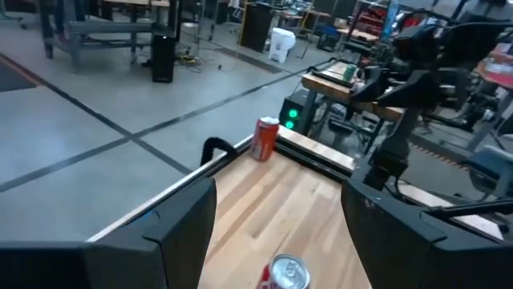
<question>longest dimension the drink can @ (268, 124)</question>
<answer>5.1 inches</answer>
